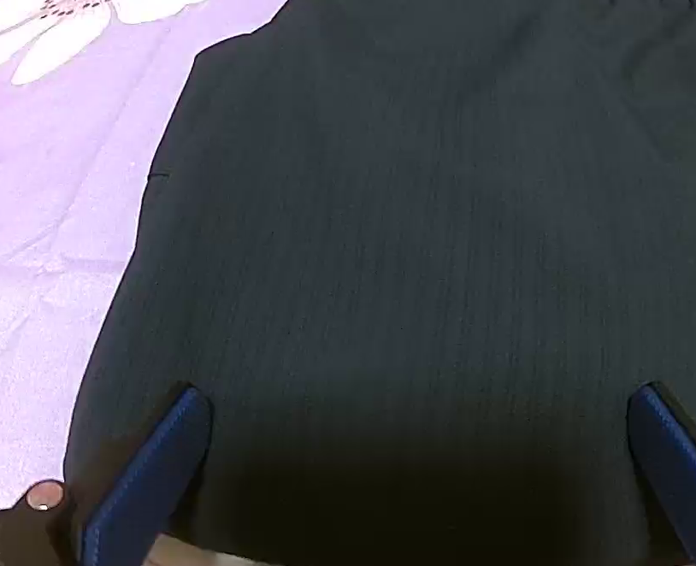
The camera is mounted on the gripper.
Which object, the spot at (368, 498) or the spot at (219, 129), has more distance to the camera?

Farther: the spot at (219, 129)

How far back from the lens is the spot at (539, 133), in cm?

About 15.8 centimetres.

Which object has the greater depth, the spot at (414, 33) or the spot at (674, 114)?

Probably the spot at (414, 33).

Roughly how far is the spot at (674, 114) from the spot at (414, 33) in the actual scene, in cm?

Estimated: 10.9 centimetres.

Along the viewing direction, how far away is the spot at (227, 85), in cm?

It's roughly 18.7 centimetres from the lens.

